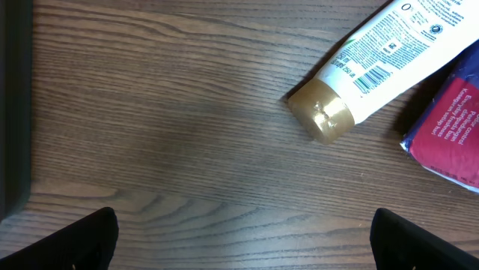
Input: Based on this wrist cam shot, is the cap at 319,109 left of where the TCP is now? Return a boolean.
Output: False
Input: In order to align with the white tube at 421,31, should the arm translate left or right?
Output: Right.
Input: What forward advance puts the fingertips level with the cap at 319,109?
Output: 9.0 cm.
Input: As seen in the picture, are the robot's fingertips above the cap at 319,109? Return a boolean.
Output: False.
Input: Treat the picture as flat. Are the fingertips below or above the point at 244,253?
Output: Above.
